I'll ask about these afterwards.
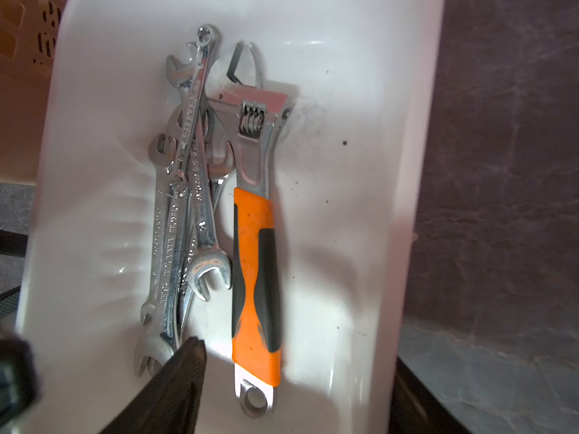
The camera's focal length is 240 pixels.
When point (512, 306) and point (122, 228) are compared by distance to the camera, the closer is point (512, 306).
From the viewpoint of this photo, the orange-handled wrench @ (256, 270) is 13 cm away.
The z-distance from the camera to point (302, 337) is 13 cm.
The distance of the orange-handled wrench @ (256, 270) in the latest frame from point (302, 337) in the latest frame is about 4 cm.
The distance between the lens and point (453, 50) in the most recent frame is 13 cm.
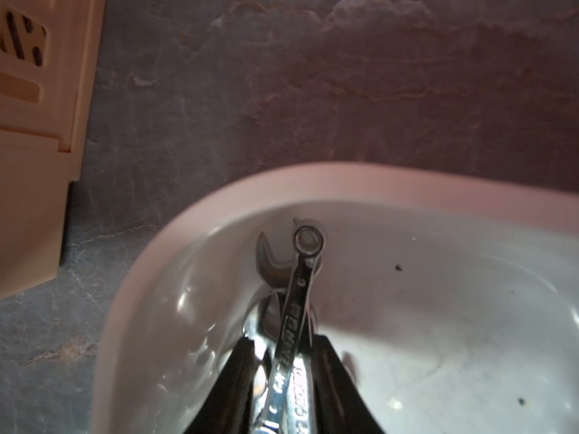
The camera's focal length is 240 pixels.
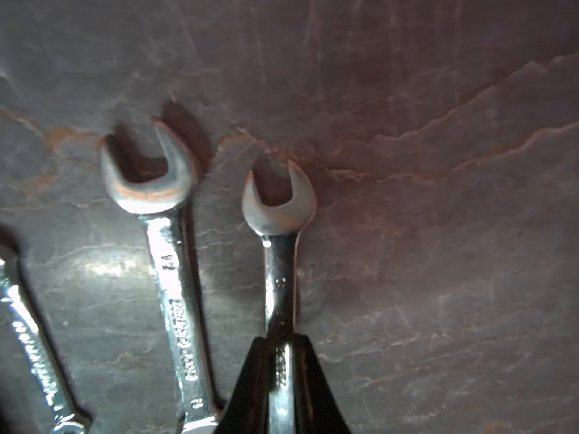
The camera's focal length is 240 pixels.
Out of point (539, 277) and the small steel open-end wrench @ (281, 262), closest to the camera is the small steel open-end wrench @ (281, 262).
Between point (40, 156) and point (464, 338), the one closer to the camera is point (40, 156).
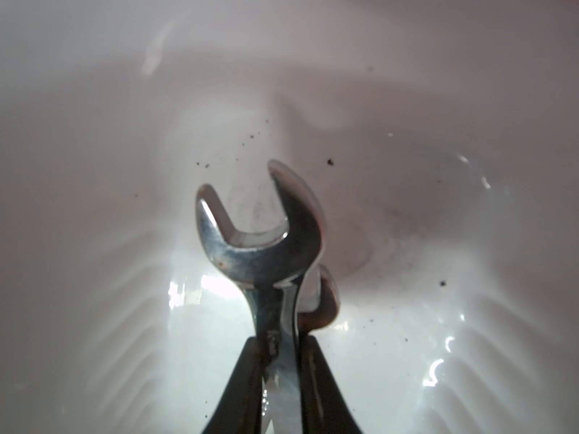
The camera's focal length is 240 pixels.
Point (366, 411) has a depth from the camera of 13 cm.
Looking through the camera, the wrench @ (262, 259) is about 8 cm away.
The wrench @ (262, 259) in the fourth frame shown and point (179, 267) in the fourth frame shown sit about 5 cm from each other.
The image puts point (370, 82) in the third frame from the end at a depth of 10 cm.
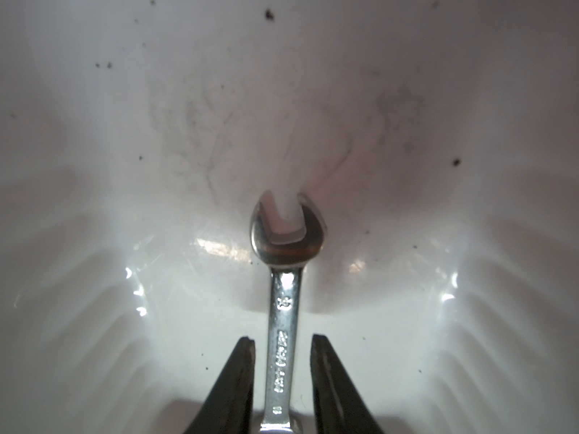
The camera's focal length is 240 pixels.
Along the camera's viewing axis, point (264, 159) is 8 cm out.
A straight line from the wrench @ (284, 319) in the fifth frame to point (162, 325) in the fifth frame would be 6 cm long.
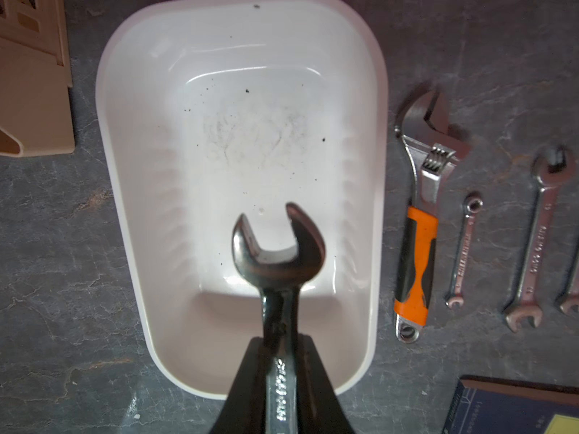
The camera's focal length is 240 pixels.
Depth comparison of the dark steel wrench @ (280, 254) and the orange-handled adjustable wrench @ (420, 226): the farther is the orange-handled adjustable wrench.
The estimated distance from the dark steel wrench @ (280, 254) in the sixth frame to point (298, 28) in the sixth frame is 13 cm.
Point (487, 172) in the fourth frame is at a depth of 9 cm.
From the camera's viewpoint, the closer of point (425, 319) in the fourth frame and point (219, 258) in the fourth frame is point (219, 258) in the fourth frame.
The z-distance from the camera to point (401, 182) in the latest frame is 21 cm.
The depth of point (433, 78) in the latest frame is 19 cm.
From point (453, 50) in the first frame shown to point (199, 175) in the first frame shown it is 15 cm.
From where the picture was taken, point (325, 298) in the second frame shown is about 11 cm away.
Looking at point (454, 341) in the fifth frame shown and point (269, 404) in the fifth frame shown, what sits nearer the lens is point (454, 341) in the fifth frame shown.
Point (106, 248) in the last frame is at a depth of 23 cm.
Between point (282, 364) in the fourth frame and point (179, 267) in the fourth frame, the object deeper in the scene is point (179, 267) in the fourth frame.
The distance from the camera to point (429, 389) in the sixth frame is 26 cm.
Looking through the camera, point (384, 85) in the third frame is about 7 cm away.
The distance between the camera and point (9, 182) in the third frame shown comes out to 7 cm.
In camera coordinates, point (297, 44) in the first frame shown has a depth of 14 cm.
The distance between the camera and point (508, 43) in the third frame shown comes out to 7 cm.
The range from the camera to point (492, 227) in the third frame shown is 10 cm.
